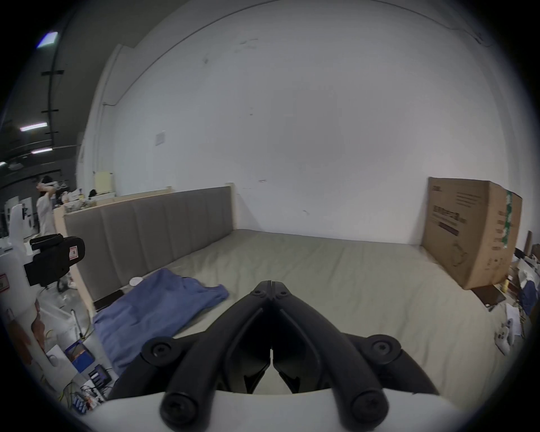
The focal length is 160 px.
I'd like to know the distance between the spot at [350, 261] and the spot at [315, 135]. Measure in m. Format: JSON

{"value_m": 0.821}

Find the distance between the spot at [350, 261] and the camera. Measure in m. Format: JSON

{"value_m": 0.725}

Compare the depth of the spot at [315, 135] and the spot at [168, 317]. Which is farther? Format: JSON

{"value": "spot at [315, 135]"}

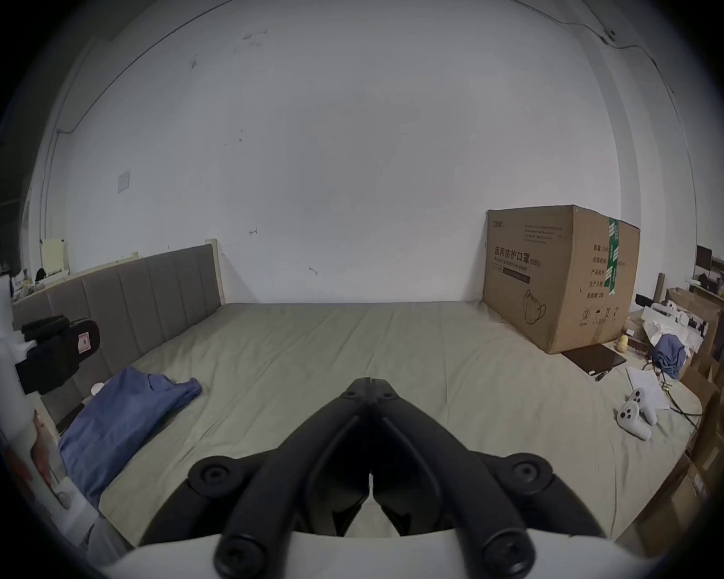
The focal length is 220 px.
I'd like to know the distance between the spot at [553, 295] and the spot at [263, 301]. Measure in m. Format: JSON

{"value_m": 1.357}

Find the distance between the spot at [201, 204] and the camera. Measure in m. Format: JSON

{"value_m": 1.057}

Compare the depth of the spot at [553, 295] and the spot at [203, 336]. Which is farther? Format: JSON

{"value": "spot at [203, 336]"}

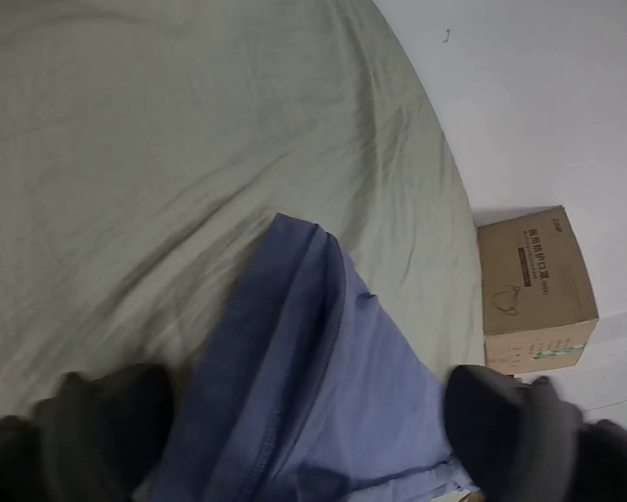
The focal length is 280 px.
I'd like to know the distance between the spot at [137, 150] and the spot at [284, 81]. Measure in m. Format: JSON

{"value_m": 0.127}

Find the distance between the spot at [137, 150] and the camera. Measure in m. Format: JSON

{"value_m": 0.090}

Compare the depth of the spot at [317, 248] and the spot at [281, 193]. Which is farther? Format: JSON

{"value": "spot at [281, 193]"}

